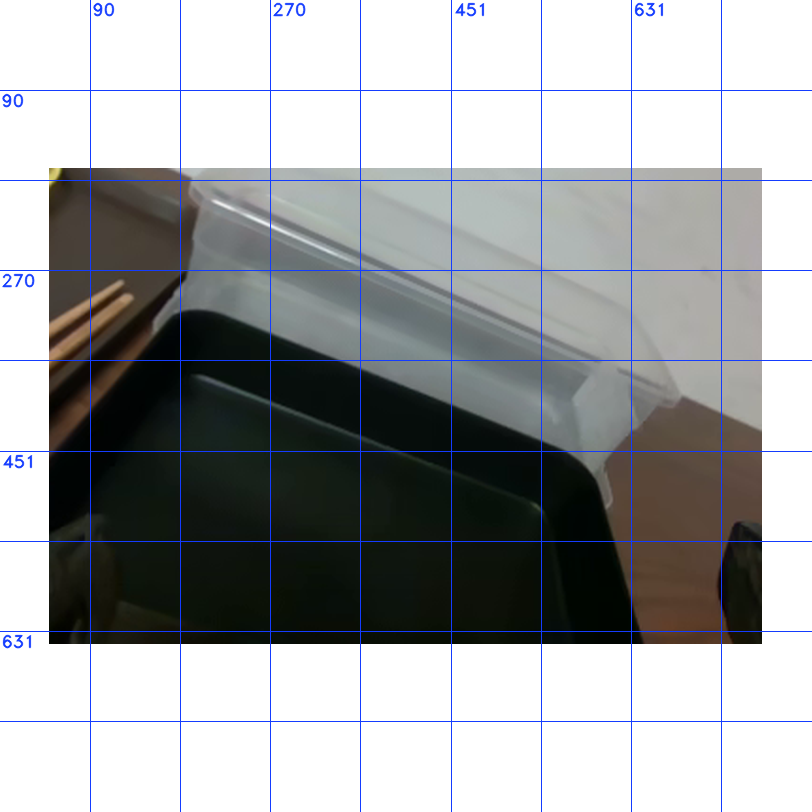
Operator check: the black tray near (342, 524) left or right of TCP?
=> Left
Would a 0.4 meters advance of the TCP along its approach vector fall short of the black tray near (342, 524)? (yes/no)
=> No
